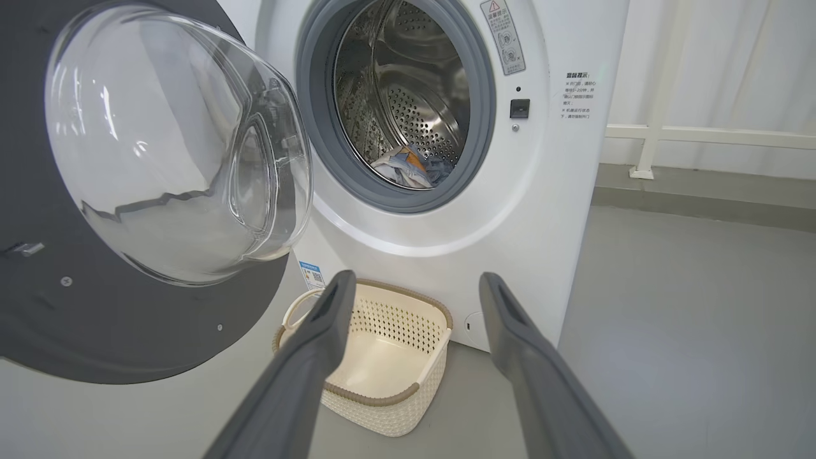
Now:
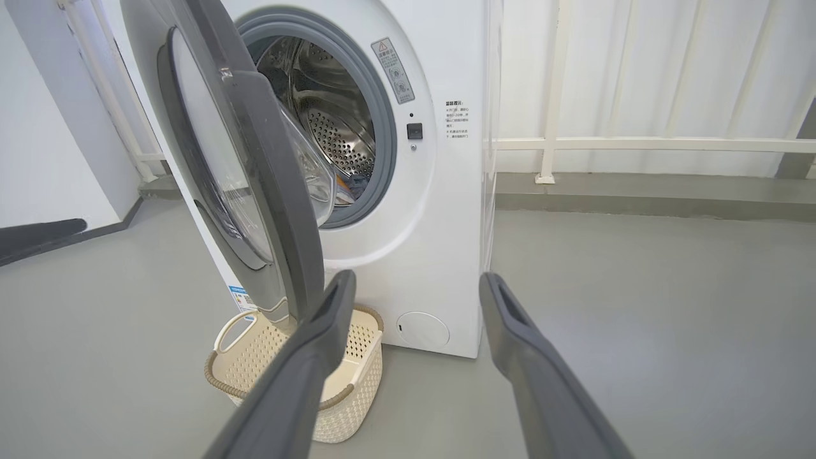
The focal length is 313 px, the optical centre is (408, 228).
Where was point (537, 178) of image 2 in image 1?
[632, 172]
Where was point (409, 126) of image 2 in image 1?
[513, 102]
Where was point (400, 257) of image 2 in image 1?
[482, 251]
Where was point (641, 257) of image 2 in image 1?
[757, 275]
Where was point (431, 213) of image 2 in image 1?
[527, 205]
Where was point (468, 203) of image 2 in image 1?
[575, 196]
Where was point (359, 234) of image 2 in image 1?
[439, 221]
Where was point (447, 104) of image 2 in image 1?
[569, 77]
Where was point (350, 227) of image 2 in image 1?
[429, 213]
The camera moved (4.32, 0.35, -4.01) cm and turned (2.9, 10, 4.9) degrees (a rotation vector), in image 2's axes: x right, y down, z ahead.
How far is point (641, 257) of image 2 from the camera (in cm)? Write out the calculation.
Match in image 1: (757, 275)
Lens distortion: too large to triangulate
Depth by eye: about 84.3 cm
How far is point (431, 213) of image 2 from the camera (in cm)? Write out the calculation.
Match in image 1: (527, 205)
Lens distortion: small
Without the rotation = (527, 205) rotated by (-2.9, -10, -4.9) degrees = (466, 214)
Disparity in x = 466 - 431 = 35 px
Pixels from centre = 466 - 408 = 58 px
Depth = (focal length * move right - pixels from centre * move ahead) / disparity = (313 * 4.32 - 58 * (-4.01)) / 35 = (1352.16 - (-232.58)) / 35 = 1584.74 / 35 = 45.3 cm
